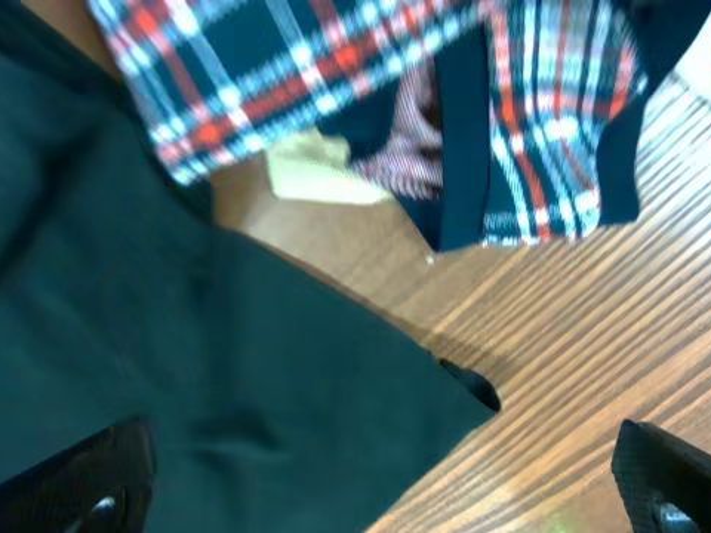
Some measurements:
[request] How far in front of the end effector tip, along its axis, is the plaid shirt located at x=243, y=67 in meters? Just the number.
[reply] 0.079
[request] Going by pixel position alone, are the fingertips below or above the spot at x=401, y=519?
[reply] above
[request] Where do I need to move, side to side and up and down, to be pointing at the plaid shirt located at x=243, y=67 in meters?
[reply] 0.045 left, 0.066 up
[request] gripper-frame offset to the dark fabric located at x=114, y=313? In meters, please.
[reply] 0.124 left, 0.036 down, 0.110 forward
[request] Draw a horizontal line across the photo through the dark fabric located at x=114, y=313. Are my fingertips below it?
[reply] yes
